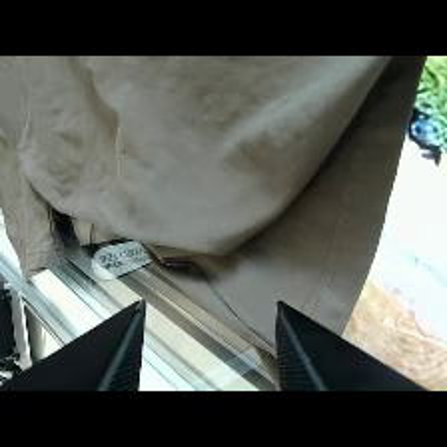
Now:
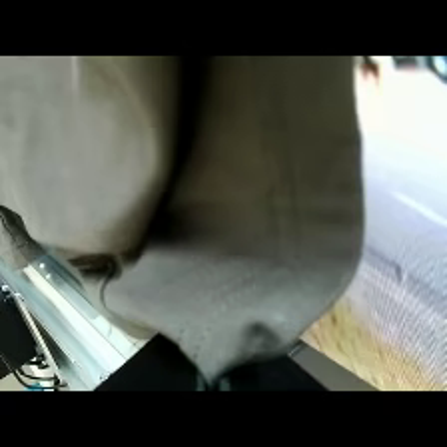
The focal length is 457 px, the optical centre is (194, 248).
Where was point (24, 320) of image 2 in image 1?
[13, 319]
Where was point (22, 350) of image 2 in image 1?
[1, 347]
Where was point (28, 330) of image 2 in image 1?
[12, 330]
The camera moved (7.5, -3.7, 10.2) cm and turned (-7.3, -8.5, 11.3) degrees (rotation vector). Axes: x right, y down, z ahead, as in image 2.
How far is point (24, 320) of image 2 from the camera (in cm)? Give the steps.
In image 1: (13, 319)
Lens distortion: small
Corrected for the turn = (13, 319) rotated by (7.3, 8.5, -11.3) degrees = (100, 284)
Disparity in x = 100 - 24 = 76 px
Pixels from centre = 100 - 194 = -94 px
Depth = (focal length * move right - pixels from centre * move ahead) / disparity = (457 * 7.5 - (-94) * 10.2) / 76 = (3427.5 - (-958.8)) / 76 = 4386.3 / 76 = 57.7 cm
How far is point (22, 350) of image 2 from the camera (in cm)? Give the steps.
In image 1: (1, 347)
Lens distortion: small
Corrected for the turn = (1, 347) rotated by (7.3, 8.5, -11.3) degrees = (95, 311)
Disparity in x = 95 - 22 = 73 px
Pixels from centre = 95 - 194 = -99 px
Depth = (focal length * move right - pixels from centre * move ahead) / disparity = (457 * 7.5 - (-99) * 10.2) / 73 = (3427.5 - (-1009.8)) / 73 = 4437.3 / 73 = 60.8 cm
